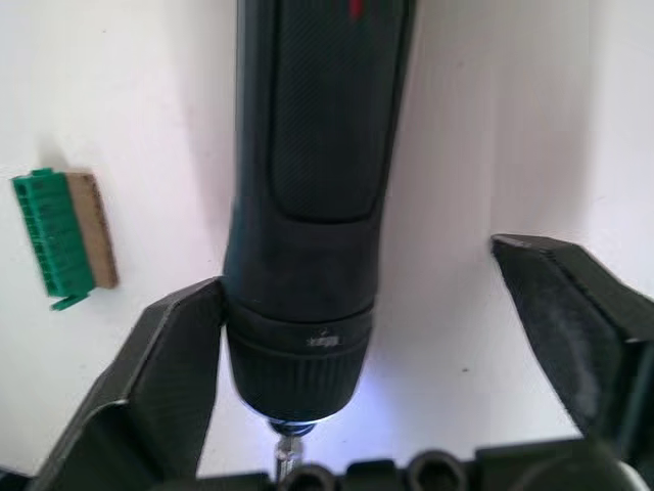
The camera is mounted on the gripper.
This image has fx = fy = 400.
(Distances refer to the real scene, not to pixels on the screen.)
**Please estimate how far point (x=260, y=404) lies from point (x=342, y=115).**
roughly 0.071 meters

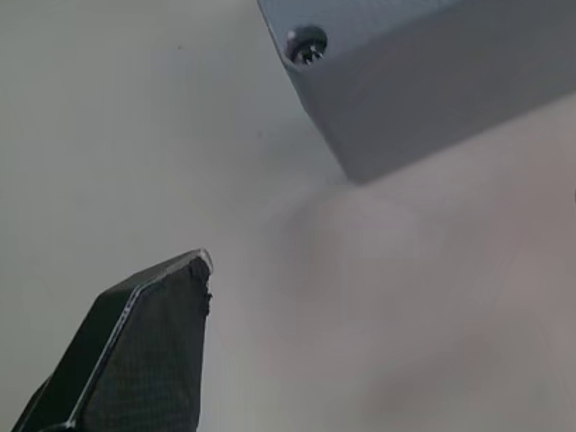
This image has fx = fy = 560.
**Please estimate how far point (x=391, y=396) lies from point (x=513, y=343).**
roughly 0.027 meters

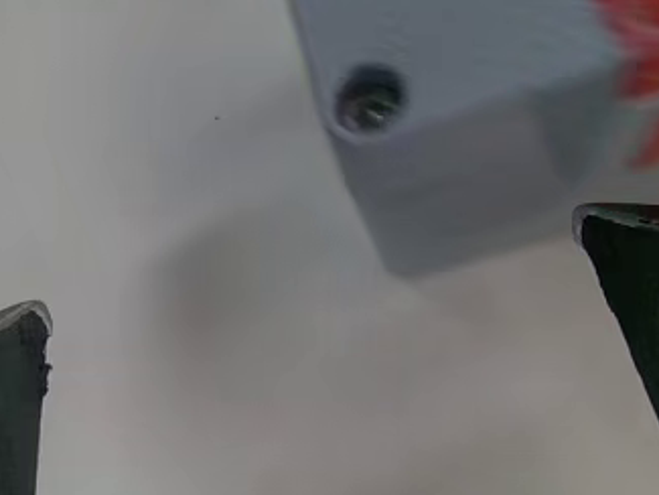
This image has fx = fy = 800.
**Please estimate how far point (x=25, y=291) lies from point (x=461, y=96).**
roughly 0.089 meters

